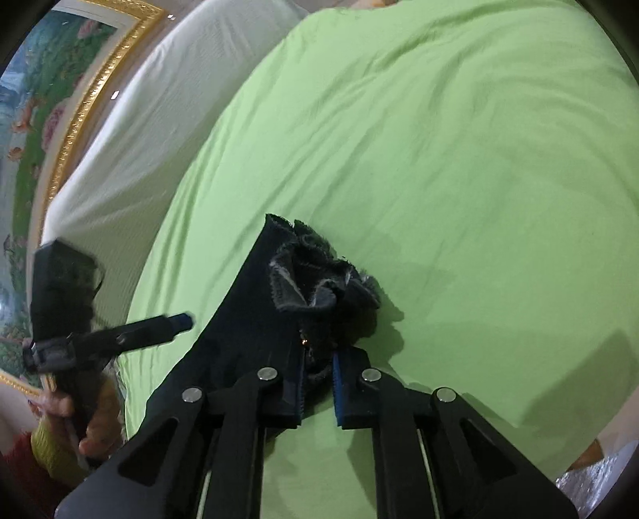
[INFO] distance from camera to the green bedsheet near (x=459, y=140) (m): 0.13
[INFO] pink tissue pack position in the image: not in frame
